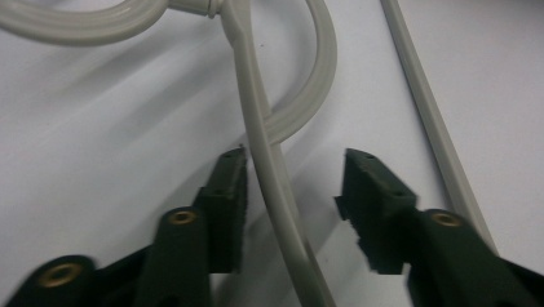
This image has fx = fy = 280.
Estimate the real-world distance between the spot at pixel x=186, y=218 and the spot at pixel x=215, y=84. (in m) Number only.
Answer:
0.084
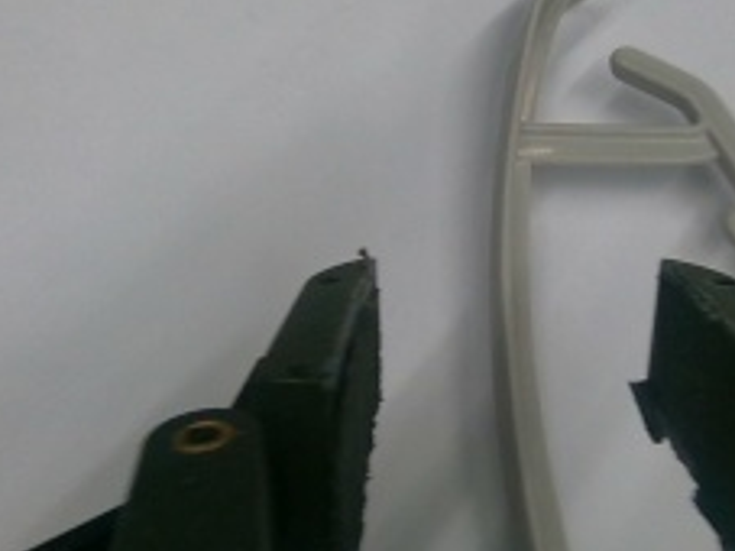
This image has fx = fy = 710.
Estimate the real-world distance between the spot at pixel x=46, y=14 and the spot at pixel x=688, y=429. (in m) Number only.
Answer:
0.213
